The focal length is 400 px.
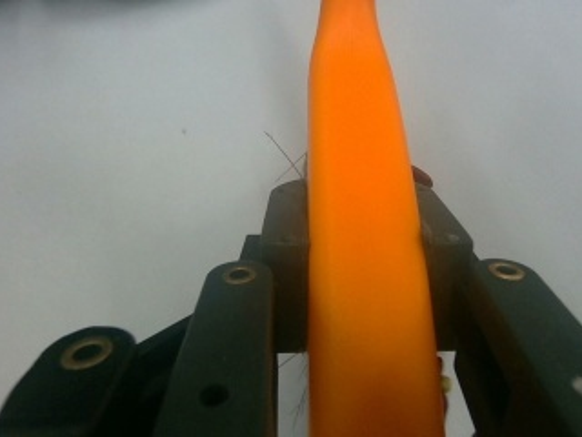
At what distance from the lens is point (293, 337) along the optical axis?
0.077 metres

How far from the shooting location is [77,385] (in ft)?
0.177

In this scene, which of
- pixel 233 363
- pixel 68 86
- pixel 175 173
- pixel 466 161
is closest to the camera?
pixel 233 363

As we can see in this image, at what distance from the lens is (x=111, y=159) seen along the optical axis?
196 millimetres

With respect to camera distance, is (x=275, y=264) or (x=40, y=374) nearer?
(x=40, y=374)

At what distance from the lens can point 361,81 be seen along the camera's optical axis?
80 mm

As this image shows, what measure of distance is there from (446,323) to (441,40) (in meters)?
0.175

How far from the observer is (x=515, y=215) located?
0.147m

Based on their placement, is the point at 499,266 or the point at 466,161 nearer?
the point at 499,266

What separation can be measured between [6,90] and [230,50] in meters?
0.130

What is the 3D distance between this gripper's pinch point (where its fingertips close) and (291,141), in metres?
0.085

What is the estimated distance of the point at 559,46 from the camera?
0.186 metres

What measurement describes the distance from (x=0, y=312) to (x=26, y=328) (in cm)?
1.5

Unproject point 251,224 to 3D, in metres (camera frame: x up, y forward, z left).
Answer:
(-0.003, 0.165, 0.016)

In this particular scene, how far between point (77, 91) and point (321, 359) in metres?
0.221

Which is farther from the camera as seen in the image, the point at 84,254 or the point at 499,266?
the point at 84,254

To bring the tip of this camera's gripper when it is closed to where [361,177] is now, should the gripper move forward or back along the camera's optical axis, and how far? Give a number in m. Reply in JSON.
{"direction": "back", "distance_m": 0.036}

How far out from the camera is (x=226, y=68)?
216 mm

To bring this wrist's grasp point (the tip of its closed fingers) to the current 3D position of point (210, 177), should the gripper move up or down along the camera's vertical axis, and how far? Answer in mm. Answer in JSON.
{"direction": "up", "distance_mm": 25}

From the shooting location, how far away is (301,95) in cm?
19.7

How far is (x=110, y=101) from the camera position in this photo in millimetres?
217

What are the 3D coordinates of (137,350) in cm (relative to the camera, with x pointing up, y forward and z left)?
(-2.0, 6.2, 2.3)

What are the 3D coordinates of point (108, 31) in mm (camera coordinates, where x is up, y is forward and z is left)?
(114, 249, 111)

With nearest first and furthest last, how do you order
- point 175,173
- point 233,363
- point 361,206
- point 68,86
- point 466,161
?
point 233,363 → point 361,206 → point 466,161 → point 175,173 → point 68,86

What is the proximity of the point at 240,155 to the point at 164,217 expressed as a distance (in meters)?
0.043

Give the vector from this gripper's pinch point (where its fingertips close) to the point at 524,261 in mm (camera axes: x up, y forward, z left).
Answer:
(-9, 26, -68)

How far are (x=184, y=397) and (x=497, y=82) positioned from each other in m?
0.194
